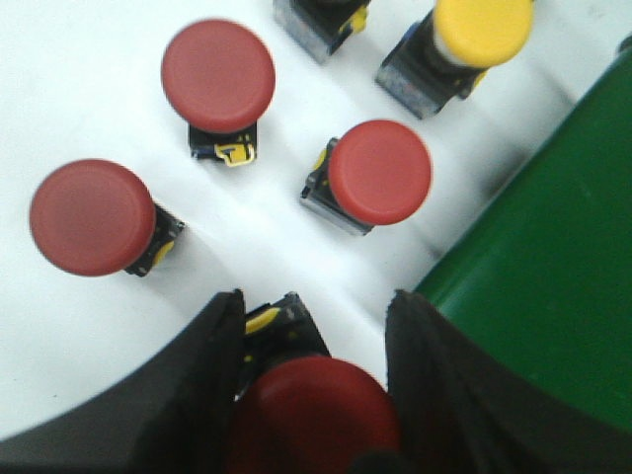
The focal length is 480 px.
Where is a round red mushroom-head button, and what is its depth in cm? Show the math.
Location: (93, 209)
Edge pixels: (92, 159), (92, 275)
Span in pixels = 275 - 159 = 116 px
True span ≈ 3.7 cm
Distance from the camera = focal length × true span / span in pixels = 480 × 3.7 / 116 = 15.3 cm
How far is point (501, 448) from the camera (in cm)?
6.6
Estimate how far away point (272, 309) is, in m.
0.159
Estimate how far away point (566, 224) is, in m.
0.188
